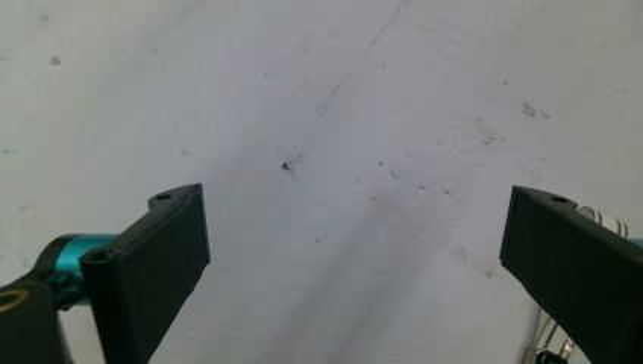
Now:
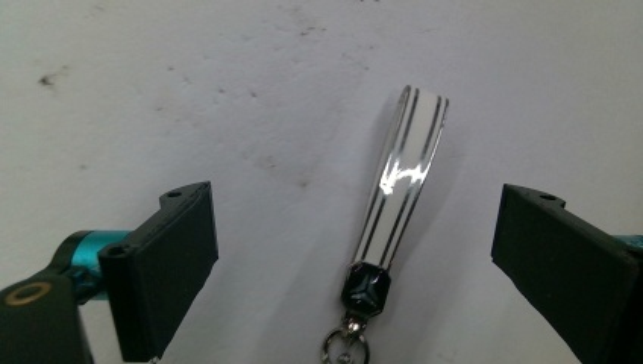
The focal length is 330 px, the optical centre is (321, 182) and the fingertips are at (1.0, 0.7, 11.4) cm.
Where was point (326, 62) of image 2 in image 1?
[505, 170]
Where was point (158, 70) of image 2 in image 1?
[371, 164]
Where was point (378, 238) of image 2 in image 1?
[560, 331]
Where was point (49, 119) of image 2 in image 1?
[290, 198]
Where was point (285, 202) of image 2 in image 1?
[475, 288]
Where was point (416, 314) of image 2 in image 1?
out of view
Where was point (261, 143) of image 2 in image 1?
[455, 236]
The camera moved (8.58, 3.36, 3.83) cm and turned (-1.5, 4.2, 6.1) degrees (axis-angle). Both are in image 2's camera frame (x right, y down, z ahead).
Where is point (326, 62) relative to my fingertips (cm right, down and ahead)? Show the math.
In image 1: (505, 170)
Lens distortion: small
Corrected for the turn = (505, 170) rotated by (1.5, -4.2, -6.1) degrees = (472, 144)
Parallax in x = 472 - 326 = 146 px
Pixels from centre = 472 - 321 = 151 px
Depth = (focal length * move right - pixels from centre * move ahead) / parallax = (330 * 8.58 - 151 * 3.83) / 146 = (2831.4 - 578.33) / 146 = 2253.07 / 146 = 15.4 cm
Right of the camera = (x - centre x) * depth / focal length = (326 - 321) * 15.4 / 330 = 0.2 cm
Down from the camera = (y - centre y) * depth / focal length = (62 - 182) * 15.4 / 330 = -5.6 cm
From the fingertips = (right, down, depth) - fingertips = (0.2, -5.6, 15.4) - (1.0, 0.7, 11.4) = (-0.8, -6.3, 4.0) cm
Is that point where the fingertips would close? no
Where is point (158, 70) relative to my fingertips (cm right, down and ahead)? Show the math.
In image 1: (371, 164)
Lens distortion: small
Corrected for the turn = (371, 164) rotated by (1.5, -4.2, -6.1) degrees = (344, 152)
Parallax in x = 344 - 158 = 186 px
Pixels from centre = 344 - 321 = 23 px
Depth = (focal length * move right - pixels from centre * move ahead) / parallax = (330 * 8.58 - 23 * 3.83) / 186 = (2831.4 - 88.09) / 186 = 2743.31 / 186 = 14.7 cm
Right of the camera = (x - centre x) * depth / focal length = (158 - 321) * 14.7 / 330 = -7.3 cm
Down from the camera = (y - centre y) * depth / focal length = (70 - 182) * 14.7 / 330 = -5.0 cm
From the fingertips = (right, down, depth) - fingertips = (-7.3, -5.0, 14.7) - (1.0, 0.7, 11.4) = (-8.3, -5.7, 3.3) cm
Is that point where the fingertips would close? no
